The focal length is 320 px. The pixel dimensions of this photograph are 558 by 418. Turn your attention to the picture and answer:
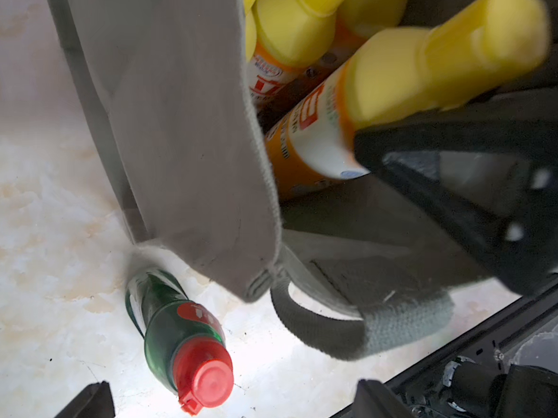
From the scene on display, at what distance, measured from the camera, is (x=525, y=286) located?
124mm

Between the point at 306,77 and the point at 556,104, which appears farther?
the point at 306,77

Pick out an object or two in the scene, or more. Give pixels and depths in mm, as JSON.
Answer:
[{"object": "small orange bottle", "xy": [427, 56], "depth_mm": 132}, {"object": "dark red-capped bottle", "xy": [182, 342], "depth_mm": 162}]

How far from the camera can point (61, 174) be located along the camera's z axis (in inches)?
11.23

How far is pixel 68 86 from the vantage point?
0.295 metres

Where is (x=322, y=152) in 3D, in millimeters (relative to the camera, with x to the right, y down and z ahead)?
(22, -28, 178)

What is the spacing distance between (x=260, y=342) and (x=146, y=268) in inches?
6.28

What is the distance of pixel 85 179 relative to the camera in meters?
0.296

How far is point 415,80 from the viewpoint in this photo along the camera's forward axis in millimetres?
135

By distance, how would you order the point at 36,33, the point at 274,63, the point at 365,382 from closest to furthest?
the point at 365,382, the point at 274,63, the point at 36,33

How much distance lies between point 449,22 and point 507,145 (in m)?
0.051

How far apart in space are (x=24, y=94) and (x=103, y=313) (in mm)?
213

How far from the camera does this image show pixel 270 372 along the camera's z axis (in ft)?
1.243

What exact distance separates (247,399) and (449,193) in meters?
0.326

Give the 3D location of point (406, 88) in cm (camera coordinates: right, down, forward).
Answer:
(4.9, -4.5, 13.7)

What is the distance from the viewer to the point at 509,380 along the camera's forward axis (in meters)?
0.428

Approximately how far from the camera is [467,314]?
0.552 metres

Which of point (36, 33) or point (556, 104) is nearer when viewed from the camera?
point (556, 104)
